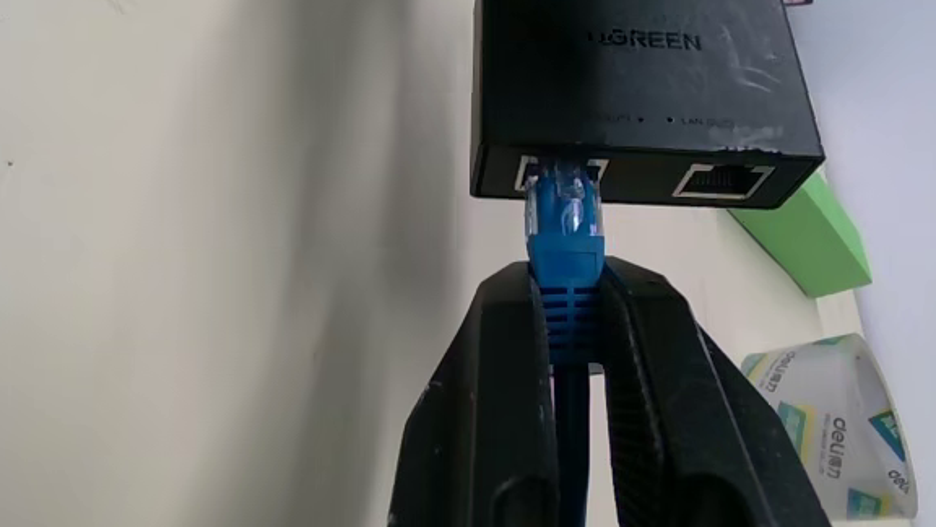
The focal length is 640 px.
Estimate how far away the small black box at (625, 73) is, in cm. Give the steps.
Physical span ≈ 5.5 cm
Opposite edges: (474, 67), (804, 82)
Span in the image = √((804 - 474)² + (82 - 67)²) = 330 px
Depth = focal length × physical span / span in the image = 640 × 5.5 / 330 = 10.7 cm
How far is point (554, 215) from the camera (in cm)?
9.6
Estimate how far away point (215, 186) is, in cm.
13.7
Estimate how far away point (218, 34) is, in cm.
15.2
